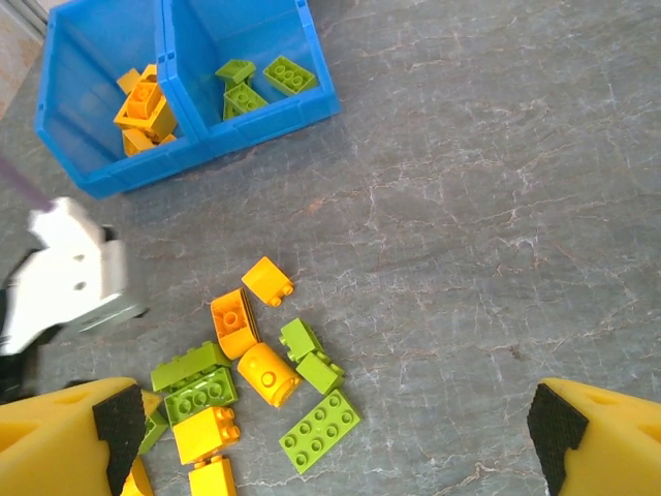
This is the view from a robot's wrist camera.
I'd like the distance from the camera to the point at x=286, y=389.
1: 34.1 cm
2: 55.0 cm
3: 13.1 cm
4: 21.1 cm
1
Tell me the distance between the point at x=592, y=308 and the point at x=45, y=22.
1: 162.1 cm
2: 95.2 cm
2
Which is closer to where the photo was taken from, the point at x=71, y=19 or the point at x=45, y=22?
1: the point at x=71, y=19
2: the point at x=45, y=22
1
How far are the point at x=71, y=19 and the point at x=286, y=389 from each other?
1: 25.3 cm
2: 52.6 cm
2
Let me know the depth of the point at x=592, y=308.
1: 32.9 cm
2: 51.4 cm
1
Now find how far the point at x=373, y=249 is from the point at x=52, y=470.
1: 34.1 cm
2: 50.1 cm
3: 73.4 cm
1
From the camera, how far is the point at x=52, y=470?
1: 3.8 cm
2: 6.5 cm
2
What distance is the point at x=526, y=208 from the camera at?
1: 37.6 cm
2: 19.8 cm
3: 10.5 cm
1
